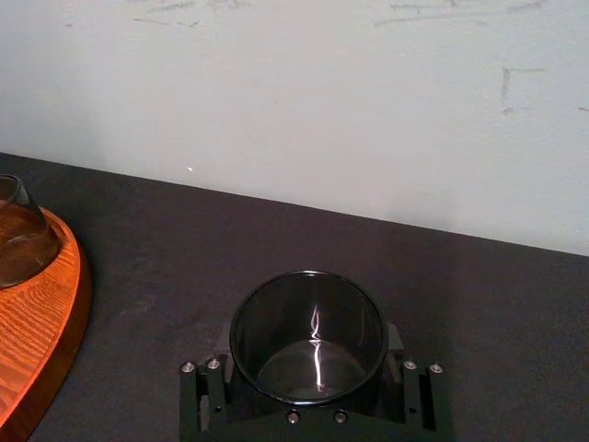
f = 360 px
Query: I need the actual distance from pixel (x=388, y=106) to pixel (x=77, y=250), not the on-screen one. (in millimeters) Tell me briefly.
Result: The real-world distance between pixel (x=388, y=106) and pixel (x=77, y=250) is approximately 255 mm.
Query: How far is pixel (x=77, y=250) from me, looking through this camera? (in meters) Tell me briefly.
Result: Pixel (x=77, y=250) has a depth from the camera of 0.276 m.
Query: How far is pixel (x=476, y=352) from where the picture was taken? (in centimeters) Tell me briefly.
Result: Pixel (x=476, y=352) lies at roughly 20.5 cm from the camera.
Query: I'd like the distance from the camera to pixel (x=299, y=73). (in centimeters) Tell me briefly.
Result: Measured from the camera, pixel (x=299, y=73) is 26.3 cm away.
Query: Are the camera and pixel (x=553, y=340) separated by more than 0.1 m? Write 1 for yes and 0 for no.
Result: 1
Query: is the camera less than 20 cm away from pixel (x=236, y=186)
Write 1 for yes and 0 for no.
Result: 0
